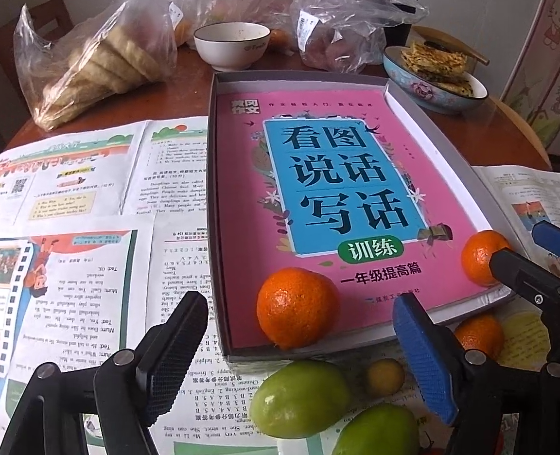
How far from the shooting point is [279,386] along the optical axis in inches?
4.93

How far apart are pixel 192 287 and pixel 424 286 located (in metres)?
0.159

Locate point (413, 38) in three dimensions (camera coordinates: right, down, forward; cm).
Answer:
(37.0, -53.8, 66.6)

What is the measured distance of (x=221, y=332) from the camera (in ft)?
0.443

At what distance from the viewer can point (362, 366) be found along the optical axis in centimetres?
16.4

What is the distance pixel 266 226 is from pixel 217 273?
6.1cm

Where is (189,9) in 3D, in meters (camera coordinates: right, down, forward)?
(-0.153, -0.343, 0.371)

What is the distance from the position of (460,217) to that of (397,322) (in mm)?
178

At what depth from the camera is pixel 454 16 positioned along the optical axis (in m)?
0.911

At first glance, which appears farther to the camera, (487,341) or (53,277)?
(53,277)

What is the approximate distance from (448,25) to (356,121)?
1.194 m

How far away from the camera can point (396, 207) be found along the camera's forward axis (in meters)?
0.235

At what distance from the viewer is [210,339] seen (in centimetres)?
17.1

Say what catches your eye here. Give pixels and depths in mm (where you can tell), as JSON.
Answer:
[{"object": "grey shallow box", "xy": [213, 196]}, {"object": "white bowl", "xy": [232, 45], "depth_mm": 342}, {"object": "small yellow fruit", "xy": [386, 376], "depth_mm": 143}]

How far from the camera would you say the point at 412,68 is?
373 mm

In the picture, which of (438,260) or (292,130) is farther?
(292,130)

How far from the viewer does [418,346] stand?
0.086 metres

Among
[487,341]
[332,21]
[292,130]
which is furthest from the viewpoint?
[332,21]
